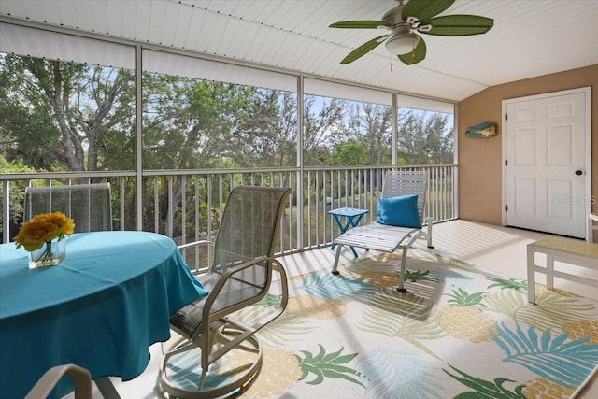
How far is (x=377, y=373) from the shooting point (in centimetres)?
182

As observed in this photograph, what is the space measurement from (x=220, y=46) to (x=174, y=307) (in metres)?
2.82

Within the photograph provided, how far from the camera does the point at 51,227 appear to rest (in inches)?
51.6

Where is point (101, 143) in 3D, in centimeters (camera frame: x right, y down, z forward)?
(-268, -76, 433)

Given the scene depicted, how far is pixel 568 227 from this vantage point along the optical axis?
5016 mm

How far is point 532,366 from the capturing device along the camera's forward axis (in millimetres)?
1850

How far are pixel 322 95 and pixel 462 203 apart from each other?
12.4 feet

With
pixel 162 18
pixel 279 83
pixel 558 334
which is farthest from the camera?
pixel 279 83

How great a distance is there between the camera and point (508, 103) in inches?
219

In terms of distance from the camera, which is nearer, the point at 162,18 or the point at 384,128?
the point at 162,18

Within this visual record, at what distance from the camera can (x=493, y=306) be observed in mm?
2641

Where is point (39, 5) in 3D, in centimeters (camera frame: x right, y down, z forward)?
(-196, -147, 242)

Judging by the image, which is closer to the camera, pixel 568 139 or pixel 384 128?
pixel 568 139

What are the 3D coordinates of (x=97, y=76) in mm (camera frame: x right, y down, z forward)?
(-2708, -1659, 4297)

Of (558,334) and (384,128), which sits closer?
(558,334)

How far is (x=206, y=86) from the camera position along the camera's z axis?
5402 mm

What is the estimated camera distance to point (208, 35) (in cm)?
312

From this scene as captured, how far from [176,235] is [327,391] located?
4214mm

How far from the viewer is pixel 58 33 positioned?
108 inches

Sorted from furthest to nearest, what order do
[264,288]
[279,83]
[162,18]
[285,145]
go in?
[285,145]
[279,83]
[162,18]
[264,288]

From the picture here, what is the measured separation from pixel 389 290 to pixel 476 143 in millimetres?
4523

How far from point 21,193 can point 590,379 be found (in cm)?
502

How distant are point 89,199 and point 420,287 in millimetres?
2865
